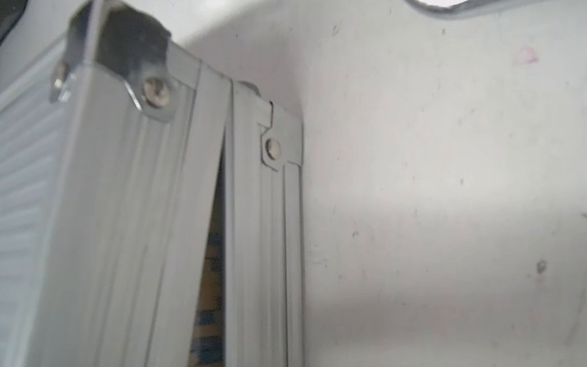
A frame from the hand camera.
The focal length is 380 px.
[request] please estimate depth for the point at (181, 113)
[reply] ~9.1 centimeters
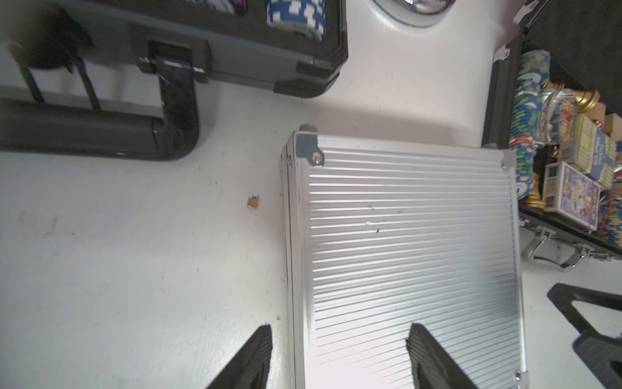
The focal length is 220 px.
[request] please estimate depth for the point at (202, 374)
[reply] ~16.2 centimeters
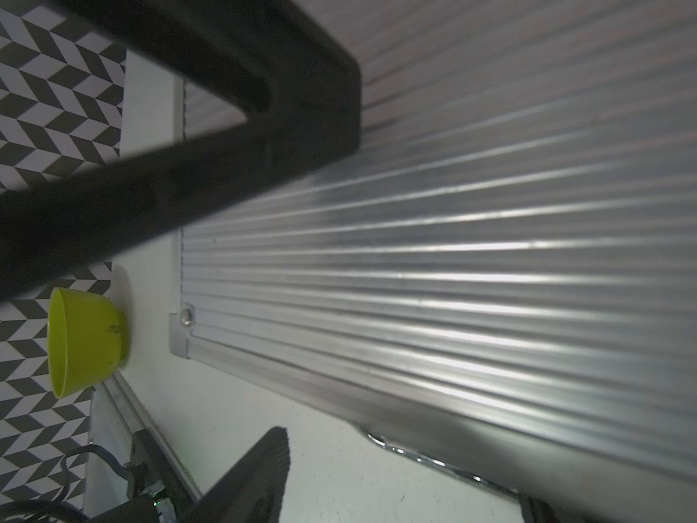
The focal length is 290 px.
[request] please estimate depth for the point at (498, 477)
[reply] ~6.0 centimeters
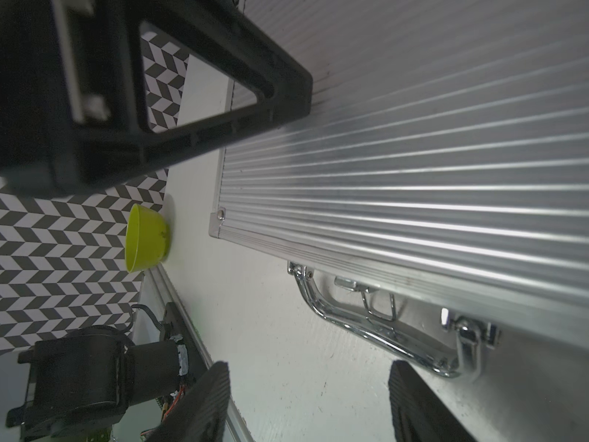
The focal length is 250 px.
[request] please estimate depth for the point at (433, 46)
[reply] ~8.2 centimeters
